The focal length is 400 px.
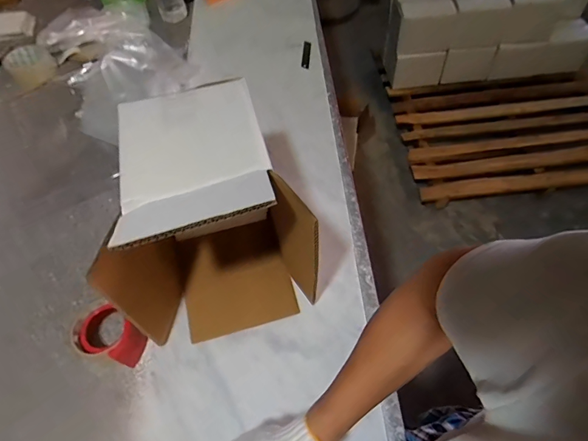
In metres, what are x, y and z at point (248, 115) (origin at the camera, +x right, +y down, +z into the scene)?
(-0.054, -0.127, 0.482)

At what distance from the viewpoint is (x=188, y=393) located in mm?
541

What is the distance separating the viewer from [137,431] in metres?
0.524

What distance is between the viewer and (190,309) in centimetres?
59.4

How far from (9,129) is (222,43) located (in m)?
0.501

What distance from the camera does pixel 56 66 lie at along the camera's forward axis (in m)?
0.967

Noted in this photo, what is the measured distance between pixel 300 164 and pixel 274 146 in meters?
0.059

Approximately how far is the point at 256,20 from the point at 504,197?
120.3 cm

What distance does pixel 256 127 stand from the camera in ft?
1.539

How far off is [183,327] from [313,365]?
7.68 inches

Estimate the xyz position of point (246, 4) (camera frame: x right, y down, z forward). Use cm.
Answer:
(-12.6, -57.9, 107.6)

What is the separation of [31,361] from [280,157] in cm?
49.3

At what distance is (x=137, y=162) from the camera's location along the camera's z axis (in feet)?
1.505

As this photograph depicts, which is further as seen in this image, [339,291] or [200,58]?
[200,58]

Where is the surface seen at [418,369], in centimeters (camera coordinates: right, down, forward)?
(11.6, 13.8, 36.5)

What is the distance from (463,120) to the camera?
6.368ft

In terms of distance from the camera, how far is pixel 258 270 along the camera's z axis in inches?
23.50

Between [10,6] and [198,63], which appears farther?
[10,6]

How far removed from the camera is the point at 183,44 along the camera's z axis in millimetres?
986

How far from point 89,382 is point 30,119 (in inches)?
24.25

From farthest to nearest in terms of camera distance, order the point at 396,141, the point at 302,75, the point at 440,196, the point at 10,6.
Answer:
the point at 396,141 > the point at 440,196 > the point at 10,6 > the point at 302,75

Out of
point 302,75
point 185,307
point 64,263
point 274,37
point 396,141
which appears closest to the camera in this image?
point 185,307

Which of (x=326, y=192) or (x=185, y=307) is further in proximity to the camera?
(x=326, y=192)
